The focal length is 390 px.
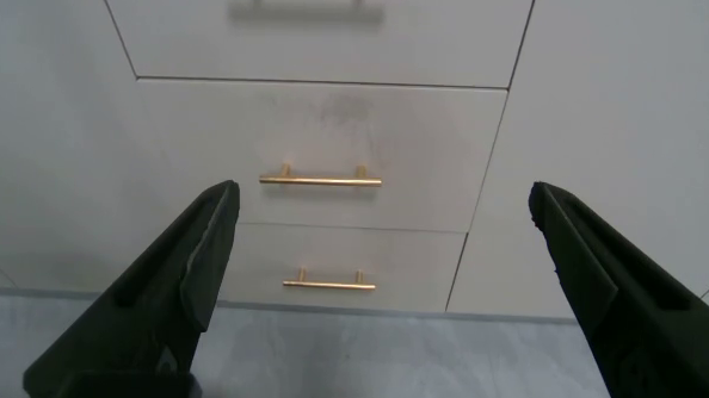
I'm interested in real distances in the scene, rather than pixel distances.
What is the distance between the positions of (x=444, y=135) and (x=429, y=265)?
0.256 metres

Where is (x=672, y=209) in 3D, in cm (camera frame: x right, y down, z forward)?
(42.9, 1.4, 52.1)

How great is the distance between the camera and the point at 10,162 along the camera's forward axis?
0.522m

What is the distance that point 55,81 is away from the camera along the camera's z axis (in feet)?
1.404

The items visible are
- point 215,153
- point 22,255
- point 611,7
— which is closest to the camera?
point 611,7

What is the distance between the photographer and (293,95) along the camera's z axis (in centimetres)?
42.2

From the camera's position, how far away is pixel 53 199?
57.2 centimetres

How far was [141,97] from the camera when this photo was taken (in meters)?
0.436

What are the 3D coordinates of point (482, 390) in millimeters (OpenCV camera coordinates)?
(203, 304, 616)

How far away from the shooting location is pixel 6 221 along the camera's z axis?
61.7 centimetres

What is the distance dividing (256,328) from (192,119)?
407mm

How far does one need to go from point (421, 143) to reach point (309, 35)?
0.568 feet

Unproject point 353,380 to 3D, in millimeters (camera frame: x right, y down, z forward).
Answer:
(-1, 294, 631)

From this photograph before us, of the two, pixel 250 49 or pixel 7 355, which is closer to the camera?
pixel 250 49

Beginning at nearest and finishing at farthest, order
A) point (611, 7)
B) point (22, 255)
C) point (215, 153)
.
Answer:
point (611, 7) < point (215, 153) < point (22, 255)

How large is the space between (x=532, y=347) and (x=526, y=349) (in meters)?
0.011

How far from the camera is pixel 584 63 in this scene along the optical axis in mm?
381

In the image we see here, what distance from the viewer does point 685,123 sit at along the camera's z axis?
423 mm

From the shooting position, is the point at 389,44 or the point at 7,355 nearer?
the point at 389,44

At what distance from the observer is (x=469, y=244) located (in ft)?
1.932

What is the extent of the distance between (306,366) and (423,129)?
441 mm

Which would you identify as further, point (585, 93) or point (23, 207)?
point (23, 207)

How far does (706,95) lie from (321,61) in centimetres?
39.8
